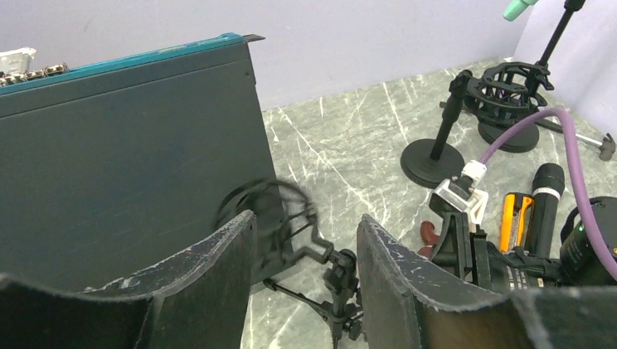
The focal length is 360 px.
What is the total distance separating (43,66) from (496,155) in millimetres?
754

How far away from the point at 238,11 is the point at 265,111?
7.88 inches

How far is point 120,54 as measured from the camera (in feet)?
1.874

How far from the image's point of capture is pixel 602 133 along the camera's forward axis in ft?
2.197

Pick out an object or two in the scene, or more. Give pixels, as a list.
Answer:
- tripod (339, 296)

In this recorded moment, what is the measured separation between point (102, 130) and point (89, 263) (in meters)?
0.137

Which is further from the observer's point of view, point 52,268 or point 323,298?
point 323,298

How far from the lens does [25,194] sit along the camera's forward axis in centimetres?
30.8

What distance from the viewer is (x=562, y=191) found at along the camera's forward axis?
0.542 m

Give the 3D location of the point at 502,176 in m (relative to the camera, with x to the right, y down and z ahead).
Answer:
(0.336, 0.004, 0.603)

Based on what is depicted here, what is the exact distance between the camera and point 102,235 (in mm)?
351

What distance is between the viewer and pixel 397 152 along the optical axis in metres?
0.645

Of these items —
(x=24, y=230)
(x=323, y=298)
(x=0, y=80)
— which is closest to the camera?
(x=0, y=80)

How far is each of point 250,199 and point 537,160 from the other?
0.531 metres

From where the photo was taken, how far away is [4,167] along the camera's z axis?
0.294m

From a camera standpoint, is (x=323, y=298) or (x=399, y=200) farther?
(x=399, y=200)

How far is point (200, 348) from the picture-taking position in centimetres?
8.0

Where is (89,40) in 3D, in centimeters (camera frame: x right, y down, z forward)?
(-32.6, -20.1, 54.3)
